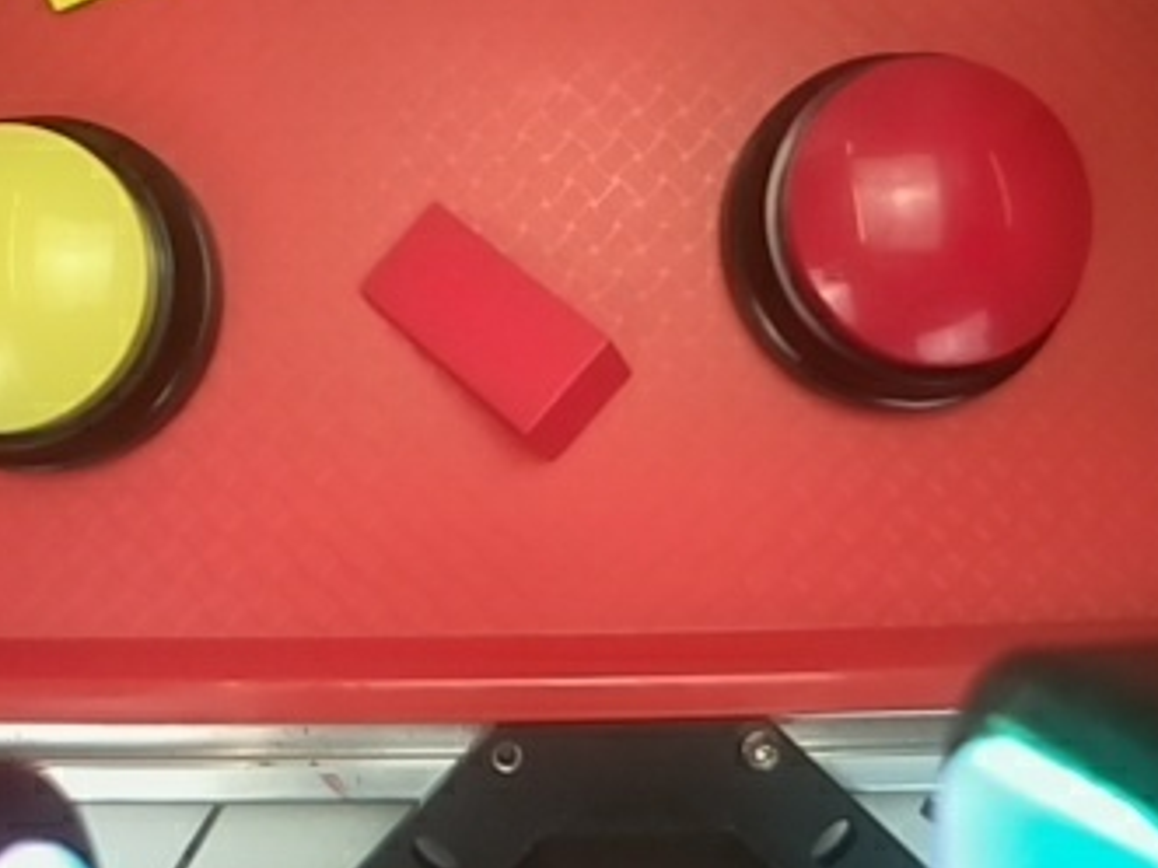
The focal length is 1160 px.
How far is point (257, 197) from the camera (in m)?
0.287
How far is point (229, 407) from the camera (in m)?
0.284
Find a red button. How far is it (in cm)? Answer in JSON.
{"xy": [918, 222], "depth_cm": 25.5}
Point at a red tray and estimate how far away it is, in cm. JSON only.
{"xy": [530, 610], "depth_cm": 28.3}
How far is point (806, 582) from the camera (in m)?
0.285
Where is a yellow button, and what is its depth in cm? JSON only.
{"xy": [12, 278], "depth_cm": 24.8}
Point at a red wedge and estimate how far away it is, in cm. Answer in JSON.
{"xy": [495, 330], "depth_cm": 27.0}
